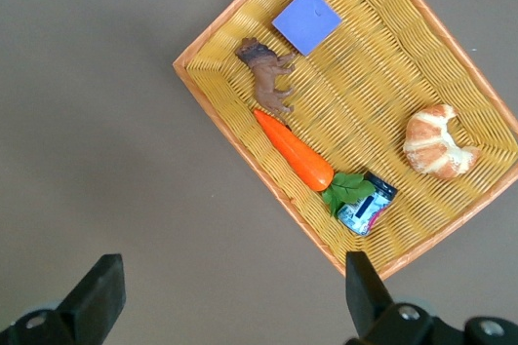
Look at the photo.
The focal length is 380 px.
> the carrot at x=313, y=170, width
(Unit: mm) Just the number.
33
